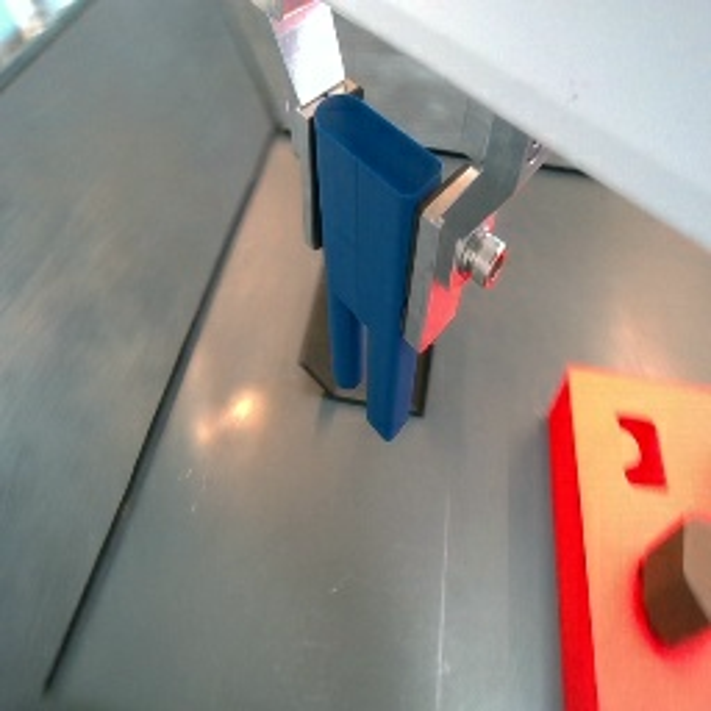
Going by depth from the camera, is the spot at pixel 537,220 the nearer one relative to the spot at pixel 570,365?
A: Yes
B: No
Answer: B
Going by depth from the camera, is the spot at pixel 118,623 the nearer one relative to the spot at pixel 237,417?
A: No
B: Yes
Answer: B
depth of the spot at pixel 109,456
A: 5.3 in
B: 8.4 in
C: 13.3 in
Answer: C
